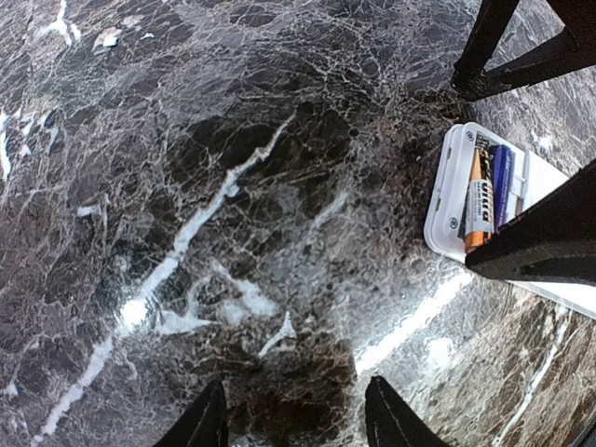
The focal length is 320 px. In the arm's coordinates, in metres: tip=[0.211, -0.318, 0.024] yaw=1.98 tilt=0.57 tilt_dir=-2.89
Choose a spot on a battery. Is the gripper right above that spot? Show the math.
Battery: pixel (480, 202)
Spot straight below the gripper: (294, 381)
Error right in the picture: about 0.063 m
Error up in the picture: about 0.061 m
Picture right, in the arm's axes = (cos(yaw), sin(yaw)) = (cos(1.98), sin(1.98)) = (-0.398, 0.917)
Picture up, in the arm's axes = (-sin(yaw), cos(yaw)) = (-0.917, -0.398)
Move = error right * picture right + error up * picture up = 0.063 * (-0.398, 0.917) + 0.061 * (-0.917, -0.398) = (-0.081, 0.033) m
New position = tip + move = (0.211, -0.318) + (-0.081, 0.033) = (0.130, -0.285) m
Length of the move = sqrt((-0.081)^2 + 0.033^2) = 0.087 m
Lined up (within 0.02 m)? 0.087 >= 0.02, so no
